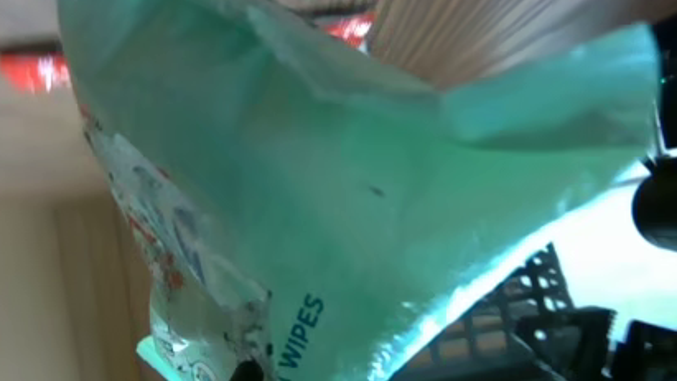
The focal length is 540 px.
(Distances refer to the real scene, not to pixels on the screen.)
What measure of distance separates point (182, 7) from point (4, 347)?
805 millimetres

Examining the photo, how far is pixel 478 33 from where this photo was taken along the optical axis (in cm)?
32.1

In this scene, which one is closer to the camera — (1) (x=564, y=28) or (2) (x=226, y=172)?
(2) (x=226, y=172)

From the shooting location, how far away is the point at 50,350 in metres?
0.825

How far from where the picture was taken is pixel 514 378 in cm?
49.0

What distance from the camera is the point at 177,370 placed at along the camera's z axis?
0.121m

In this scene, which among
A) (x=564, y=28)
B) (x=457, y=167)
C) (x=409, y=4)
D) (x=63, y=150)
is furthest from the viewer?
(x=63, y=150)

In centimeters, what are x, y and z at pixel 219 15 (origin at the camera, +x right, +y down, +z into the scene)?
(-2.0, -2.9, 8.6)

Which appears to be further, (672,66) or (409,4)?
(672,66)

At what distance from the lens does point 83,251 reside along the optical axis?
91.7 cm

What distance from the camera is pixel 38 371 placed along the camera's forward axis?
783mm

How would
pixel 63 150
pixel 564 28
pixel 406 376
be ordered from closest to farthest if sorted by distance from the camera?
1. pixel 564 28
2. pixel 63 150
3. pixel 406 376

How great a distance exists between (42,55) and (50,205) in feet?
2.559

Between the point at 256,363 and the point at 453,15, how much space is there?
9.15 inches

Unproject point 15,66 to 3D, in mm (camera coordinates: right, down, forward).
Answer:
(-131, -50, 204)

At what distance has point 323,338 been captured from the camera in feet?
0.240

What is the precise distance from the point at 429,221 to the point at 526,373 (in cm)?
47.5

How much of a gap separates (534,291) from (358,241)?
1.559 ft

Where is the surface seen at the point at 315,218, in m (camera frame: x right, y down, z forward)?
(-0.003, 0.004, 0.075)

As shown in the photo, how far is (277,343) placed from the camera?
0.074 m

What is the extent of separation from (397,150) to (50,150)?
1.346 ft

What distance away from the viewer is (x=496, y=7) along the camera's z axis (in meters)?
0.278

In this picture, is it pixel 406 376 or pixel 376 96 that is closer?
pixel 376 96
